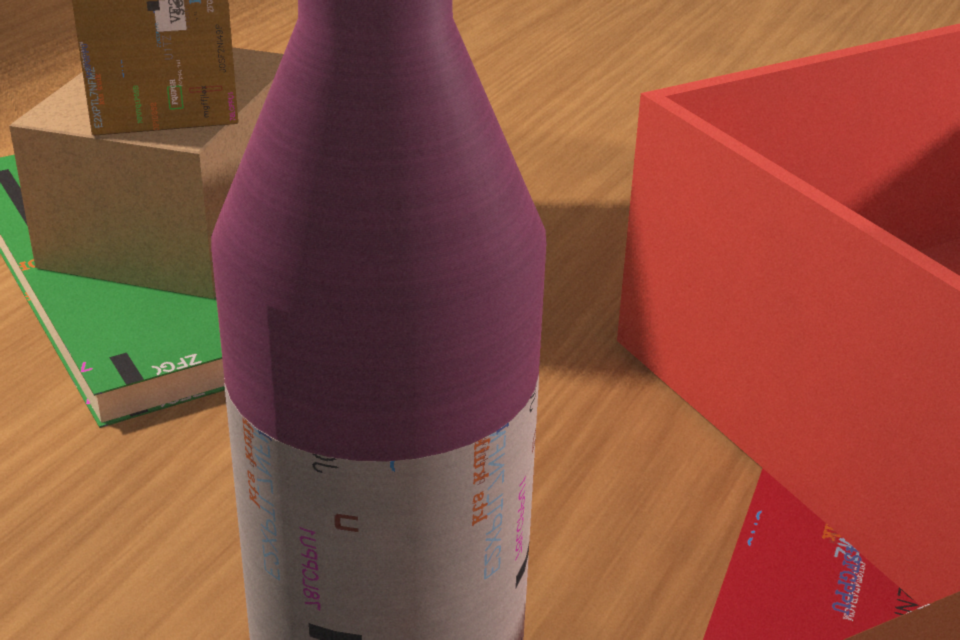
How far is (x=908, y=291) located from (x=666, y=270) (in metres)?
0.135

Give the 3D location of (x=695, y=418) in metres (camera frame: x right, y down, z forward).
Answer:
(0.090, 0.041, 0.556)

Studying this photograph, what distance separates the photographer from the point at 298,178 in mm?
271

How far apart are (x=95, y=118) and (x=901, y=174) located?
370 mm

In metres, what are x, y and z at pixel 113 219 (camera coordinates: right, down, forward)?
(-0.161, -0.044, 0.583)

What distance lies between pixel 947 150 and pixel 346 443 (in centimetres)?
44.8

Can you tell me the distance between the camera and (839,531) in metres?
0.494

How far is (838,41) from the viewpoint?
36.43 inches

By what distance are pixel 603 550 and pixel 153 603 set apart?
161 millimetres

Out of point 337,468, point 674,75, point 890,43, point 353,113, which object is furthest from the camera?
point 674,75

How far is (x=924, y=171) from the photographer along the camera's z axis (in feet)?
2.100

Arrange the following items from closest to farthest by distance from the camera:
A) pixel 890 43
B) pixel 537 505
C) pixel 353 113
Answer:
pixel 353 113
pixel 537 505
pixel 890 43

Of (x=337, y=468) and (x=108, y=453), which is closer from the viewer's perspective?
(x=337, y=468)

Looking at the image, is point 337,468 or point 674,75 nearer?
point 337,468

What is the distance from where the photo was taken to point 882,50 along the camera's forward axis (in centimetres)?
58.3

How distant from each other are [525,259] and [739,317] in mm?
244

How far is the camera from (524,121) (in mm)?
801

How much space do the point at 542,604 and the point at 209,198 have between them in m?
0.231

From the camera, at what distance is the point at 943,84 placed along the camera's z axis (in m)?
0.615

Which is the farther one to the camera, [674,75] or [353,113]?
[674,75]

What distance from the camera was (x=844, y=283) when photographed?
45.7 centimetres

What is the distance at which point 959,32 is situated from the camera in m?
0.603

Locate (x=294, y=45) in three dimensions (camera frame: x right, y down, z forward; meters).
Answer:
(-0.038, -0.056, 0.272)
